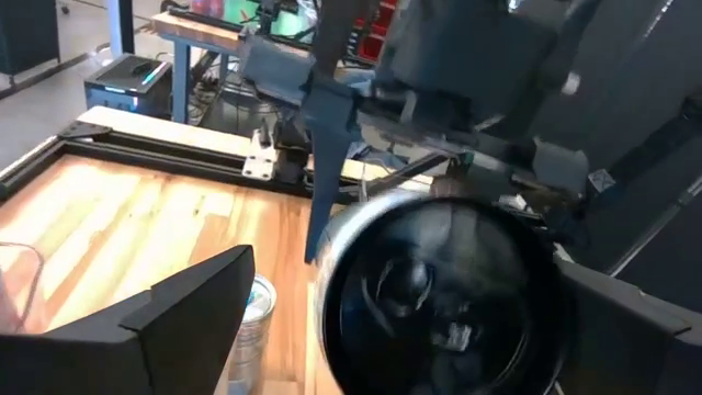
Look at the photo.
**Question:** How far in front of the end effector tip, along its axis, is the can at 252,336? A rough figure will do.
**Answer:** Looks like 14 cm.

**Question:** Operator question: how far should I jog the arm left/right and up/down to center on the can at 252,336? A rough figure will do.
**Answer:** Adjust 9 cm left and 15 cm down.

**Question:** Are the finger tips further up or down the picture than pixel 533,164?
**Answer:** In the picture, the finger tips appear further down.

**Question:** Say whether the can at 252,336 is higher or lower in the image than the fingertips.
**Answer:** The can at 252,336 is lower in the image.

